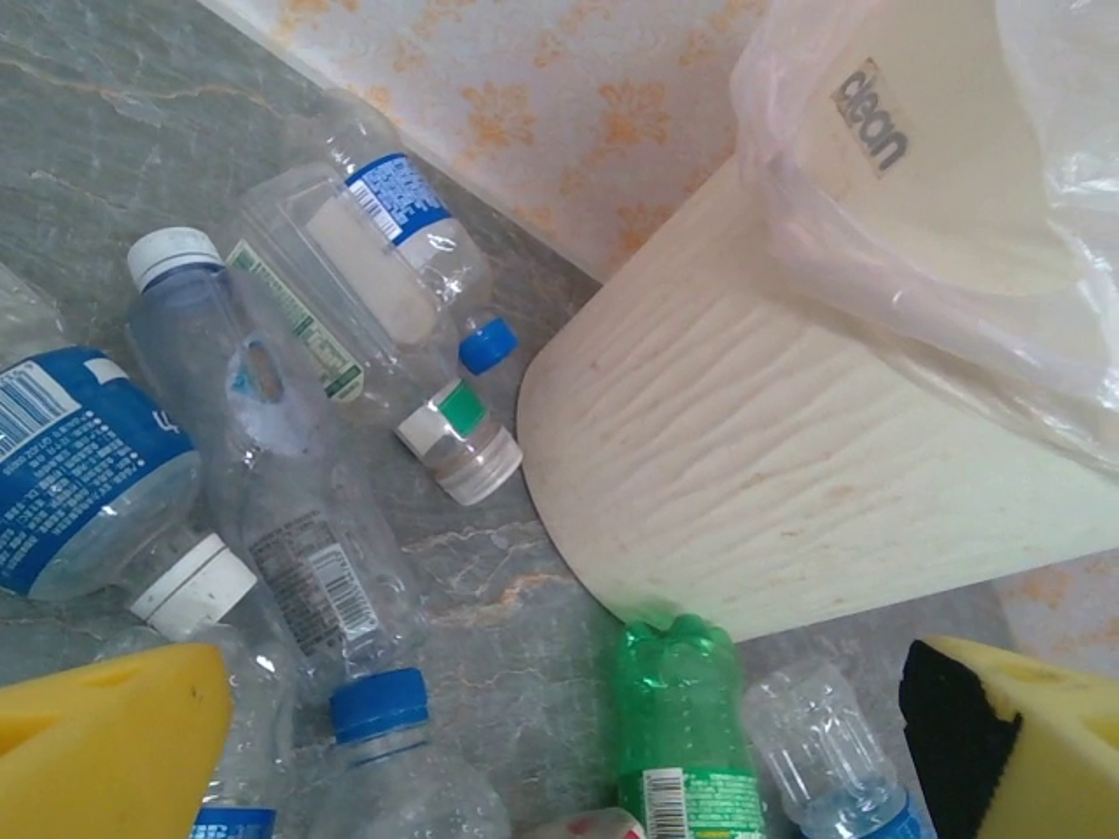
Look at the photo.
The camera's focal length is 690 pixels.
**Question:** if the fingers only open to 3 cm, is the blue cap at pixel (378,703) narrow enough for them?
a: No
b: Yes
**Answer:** b

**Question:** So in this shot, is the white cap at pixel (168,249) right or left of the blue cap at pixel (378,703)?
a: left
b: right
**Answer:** a

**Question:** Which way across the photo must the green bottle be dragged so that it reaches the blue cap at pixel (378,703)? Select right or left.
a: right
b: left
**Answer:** b

